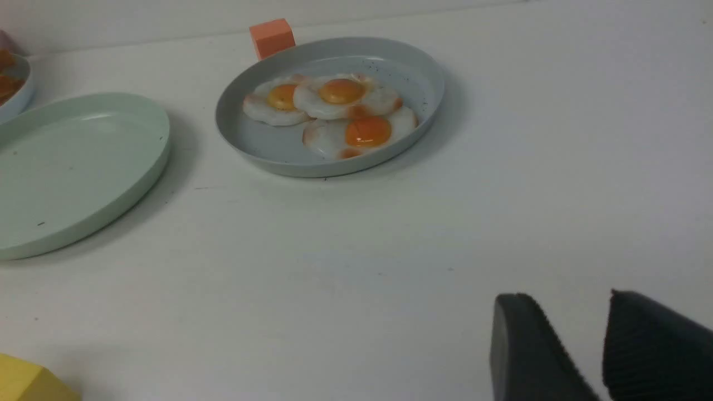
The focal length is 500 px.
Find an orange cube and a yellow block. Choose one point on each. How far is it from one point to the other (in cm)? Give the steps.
Orange cube: at (272, 37), depth ≈ 50.2 cm
Yellow block: at (28, 381), depth ≈ 24.5 cm
Offset across the image ≈ 26.2 cm
Depth offset = 50.2 − 24.5 = 25.7 cm
Distance = √(offset across the image² + depth offset²) = √(26.2² + 25.7²) = 36.7 cm
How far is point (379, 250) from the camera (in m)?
0.34
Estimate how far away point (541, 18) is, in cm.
55.0
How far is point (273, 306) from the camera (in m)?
0.31
